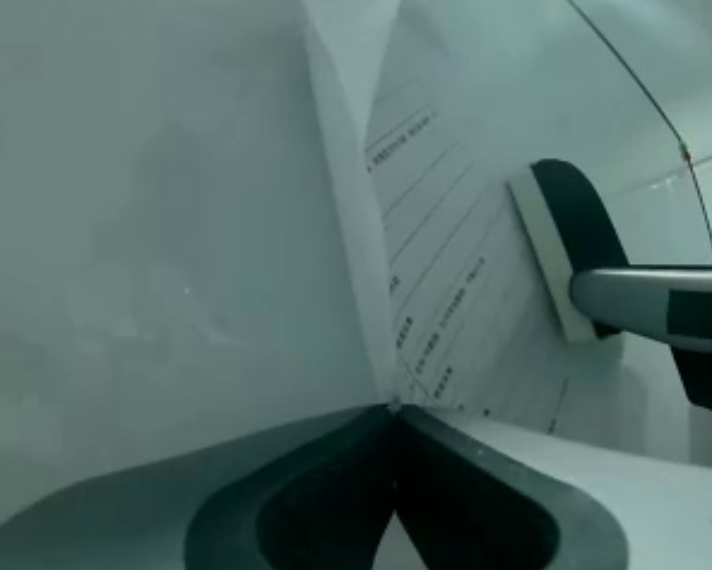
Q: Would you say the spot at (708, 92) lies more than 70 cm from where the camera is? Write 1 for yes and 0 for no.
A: 1
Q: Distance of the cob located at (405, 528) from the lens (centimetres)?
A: Not visible
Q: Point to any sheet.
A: (429, 222)
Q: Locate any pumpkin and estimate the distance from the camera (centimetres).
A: Not in the image
